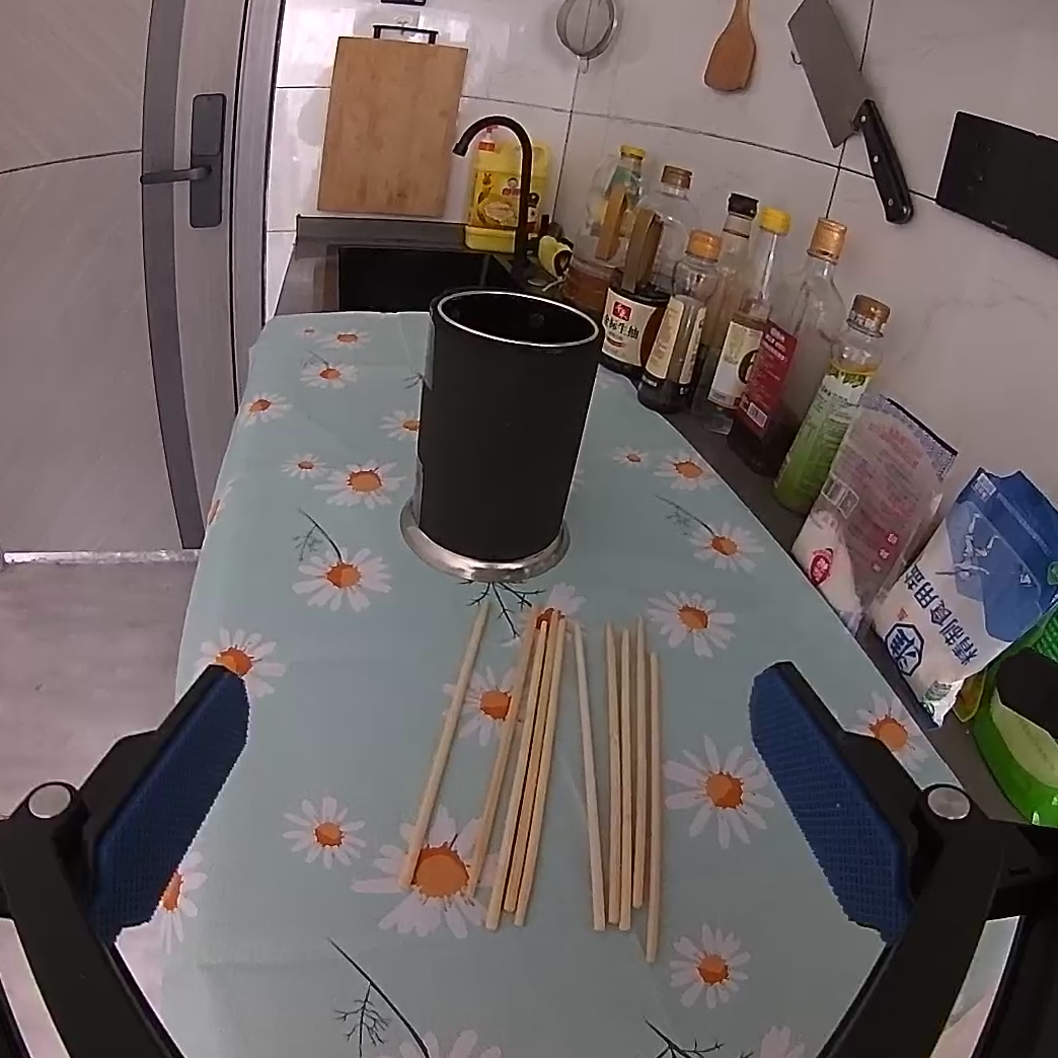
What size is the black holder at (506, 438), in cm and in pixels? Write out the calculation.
Actual size ≈ 18.3 cm
Edge pixels: (489, 563), (518, 291)
Size in the image = √((518 − 489)² + (563 − 291)²) = 274 px
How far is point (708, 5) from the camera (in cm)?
63.1
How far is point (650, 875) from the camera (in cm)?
25.0
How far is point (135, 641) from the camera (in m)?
1.308
